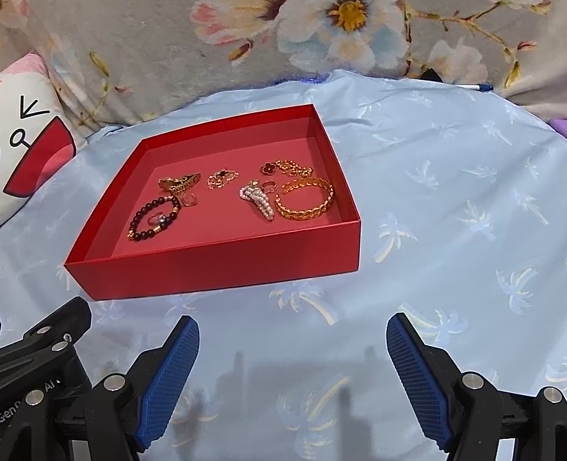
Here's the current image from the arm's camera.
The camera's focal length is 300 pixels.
[request] i need the depth for the point at (78, 190)
Answer in millimetres.
[reply] 420 mm
[request] is the point at (39, 191) further away than 700 mm from cam
Answer yes or no.
[reply] No
[request] how far is it the point at (264, 195) to the point at (207, 275)
Answer in millimetres.
[reply] 104 mm
[request] Which is nearer to us in this shot, the point at (208, 79) or the point at (439, 254)?
[reply] The point at (439, 254)
